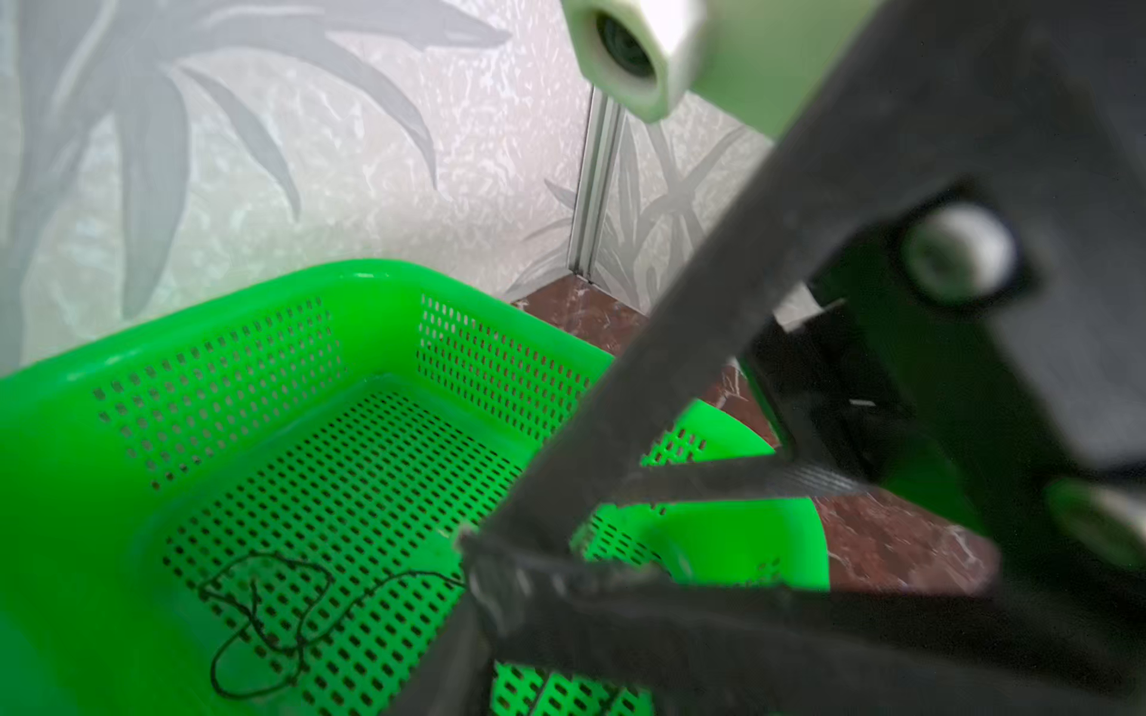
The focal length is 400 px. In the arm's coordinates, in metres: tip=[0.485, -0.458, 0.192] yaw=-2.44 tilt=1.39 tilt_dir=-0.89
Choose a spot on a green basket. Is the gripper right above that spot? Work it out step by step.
Green basket: at (320, 419)
Going straight down, the gripper lands: below the image
Offset right in the image ≈ -0.172 m
Offset up in the image ≈ 0.181 m
Image right, in the arm's axes = (cos(yaw), sin(yaw)) = (cos(-2.44), sin(-2.44)) = (-0.764, -0.645)
Image up, in the arm's axes = (-sin(yaw), cos(yaw)) = (0.645, -0.764)
Move = offset right · image right + offset up · image up = -0.172 · (-0.764, -0.645) + 0.181 · (0.645, -0.764) = (0.248, -0.027) m
Target = tip + move = (0.485, -0.458) + (0.248, -0.027) = (0.733, -0.485) m
Distance to move = √(0.248² + (-0.027)²) = 0.249 m
Lined up (within 0.02 m)? 0.249 ≥ 0.02, so no
